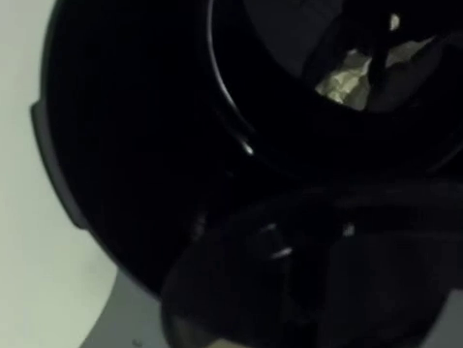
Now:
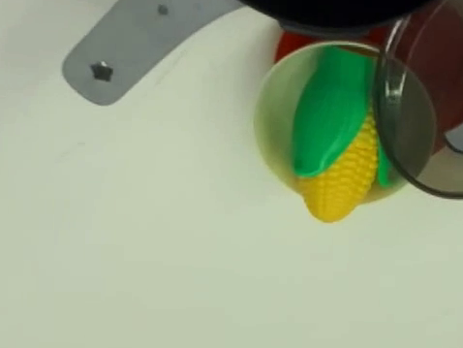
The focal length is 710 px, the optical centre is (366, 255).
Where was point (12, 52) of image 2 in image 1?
[39, 337]
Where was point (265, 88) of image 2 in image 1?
out of view
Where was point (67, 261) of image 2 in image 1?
out of view
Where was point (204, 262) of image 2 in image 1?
out of view
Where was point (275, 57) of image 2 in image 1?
hidden
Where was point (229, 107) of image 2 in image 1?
out of view
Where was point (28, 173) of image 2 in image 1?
out of view
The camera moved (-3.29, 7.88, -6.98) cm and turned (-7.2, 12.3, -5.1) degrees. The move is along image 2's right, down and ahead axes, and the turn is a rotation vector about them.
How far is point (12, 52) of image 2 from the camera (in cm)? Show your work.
In image 1: (39, 337)
Lens distortion: small
With the camera's turn undone = (39, 337) rotated by (7.2, -12.3, 5.1) degrees = (-170, 212)
Shift in x = -170 - 12 = -182 px
Pixels from centre = -170 - 366 = -536 px
Depth = (focal length * move right - pixels from centre * move ahead) / shift = (710 * (-3.29) - (-536) * (-6.98)) / (-182) = (-2335.9 - 3741.28) / (-182) = -6077.18 / (-182) = 33.4 cm
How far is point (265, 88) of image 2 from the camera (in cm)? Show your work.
In image 1: out of view, so can't triangulate
Estimated depth ~ 30.8 cm
